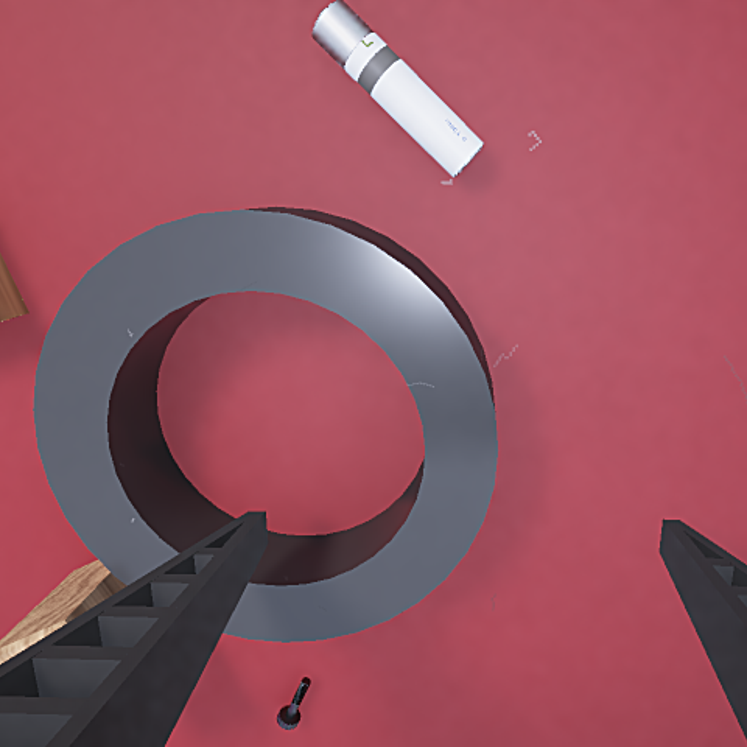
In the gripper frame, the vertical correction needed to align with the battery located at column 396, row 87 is eleven centimetres up.
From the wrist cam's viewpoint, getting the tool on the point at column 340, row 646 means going down.
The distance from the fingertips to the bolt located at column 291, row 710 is nine centimetres.
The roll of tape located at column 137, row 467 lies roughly nine centimetres from the fingertips.
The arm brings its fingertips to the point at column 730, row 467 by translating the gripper seven centimetres right, one centimetre up and two centimetres forward.
